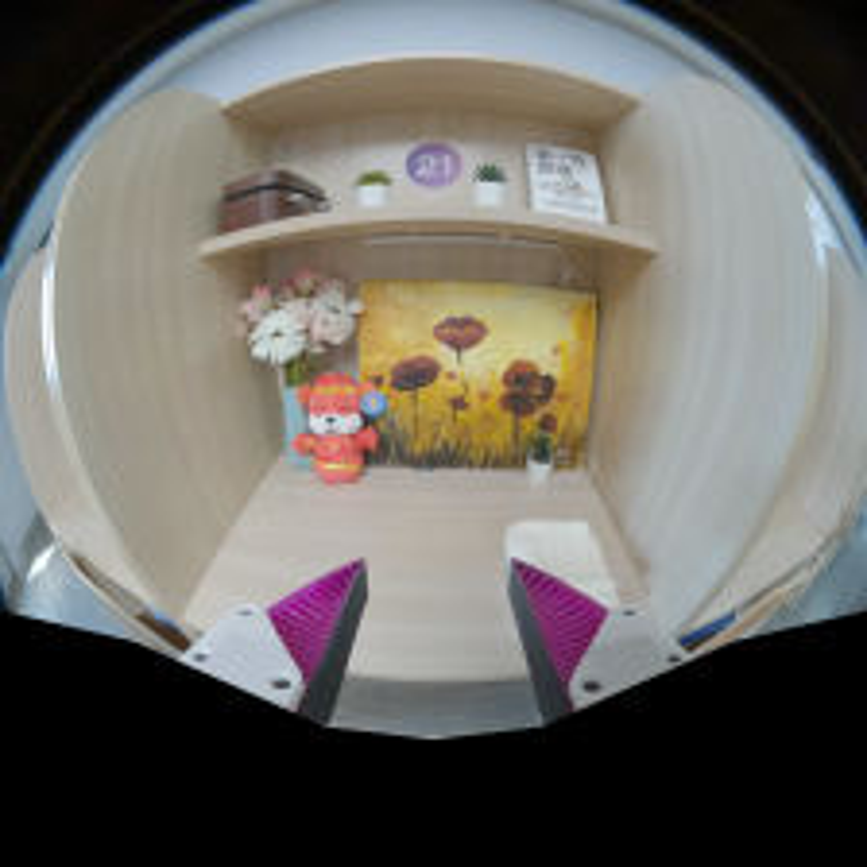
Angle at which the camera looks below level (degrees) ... 29
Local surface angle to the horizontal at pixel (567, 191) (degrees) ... 79
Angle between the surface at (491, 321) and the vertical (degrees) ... 10
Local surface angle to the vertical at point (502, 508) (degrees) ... 90
